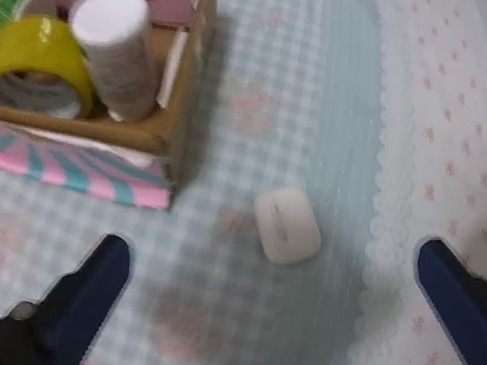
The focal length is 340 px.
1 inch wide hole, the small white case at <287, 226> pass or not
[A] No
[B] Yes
A
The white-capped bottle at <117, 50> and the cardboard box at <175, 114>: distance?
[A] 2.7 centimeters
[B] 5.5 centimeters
B
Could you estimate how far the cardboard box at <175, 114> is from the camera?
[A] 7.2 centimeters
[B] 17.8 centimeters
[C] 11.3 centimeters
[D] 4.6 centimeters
B
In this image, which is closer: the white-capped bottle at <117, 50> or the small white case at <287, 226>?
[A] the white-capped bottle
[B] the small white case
A
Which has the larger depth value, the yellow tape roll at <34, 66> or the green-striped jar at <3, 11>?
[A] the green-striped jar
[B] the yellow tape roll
A
